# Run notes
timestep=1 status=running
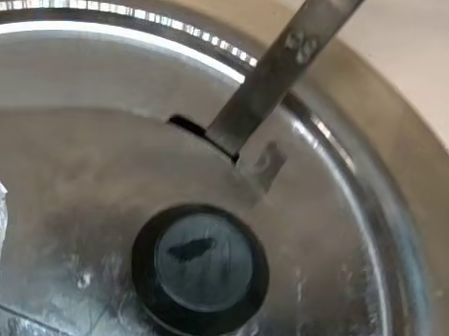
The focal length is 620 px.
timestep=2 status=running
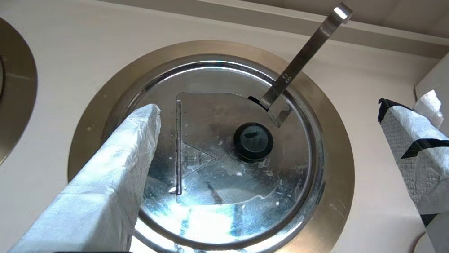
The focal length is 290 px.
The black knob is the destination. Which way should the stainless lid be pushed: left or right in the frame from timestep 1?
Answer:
Right
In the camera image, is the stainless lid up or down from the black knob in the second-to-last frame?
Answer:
Up
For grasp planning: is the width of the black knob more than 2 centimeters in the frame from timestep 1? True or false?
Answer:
True
